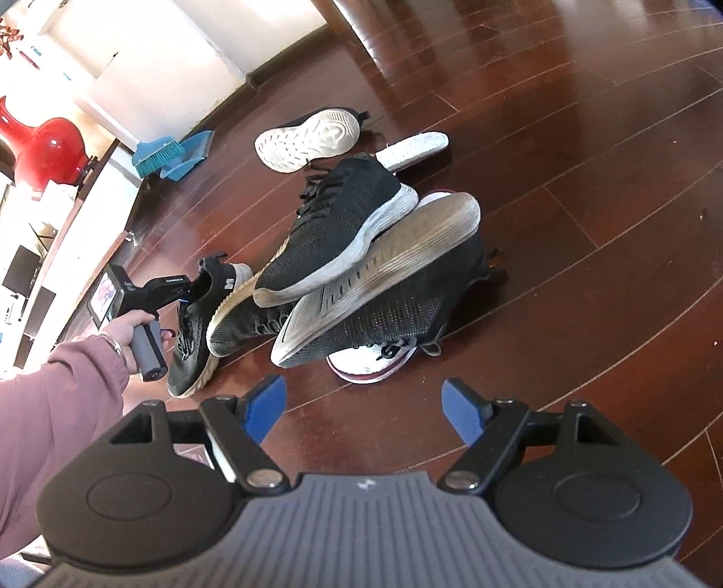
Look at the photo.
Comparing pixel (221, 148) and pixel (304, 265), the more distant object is pixel (221, 148).
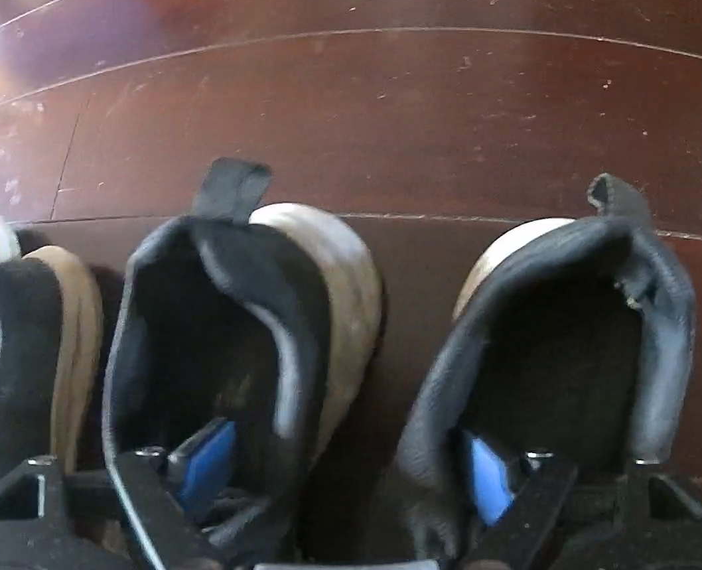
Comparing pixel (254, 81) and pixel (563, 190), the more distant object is pixel (254, 81).
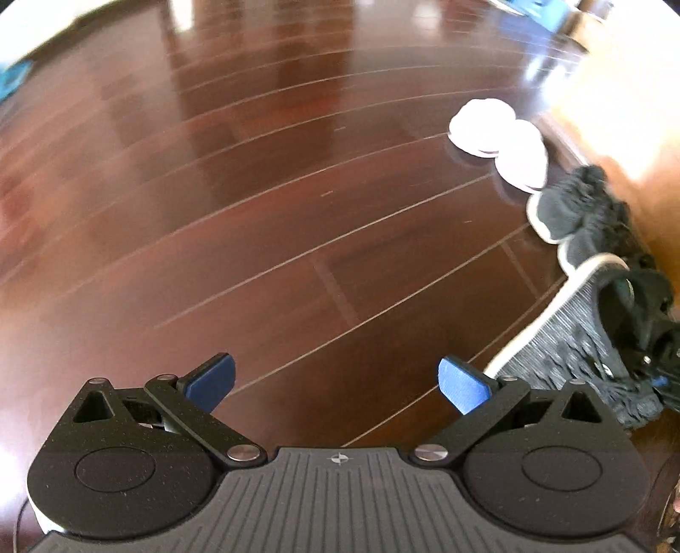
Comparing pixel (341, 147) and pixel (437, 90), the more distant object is pixel (437, 90).
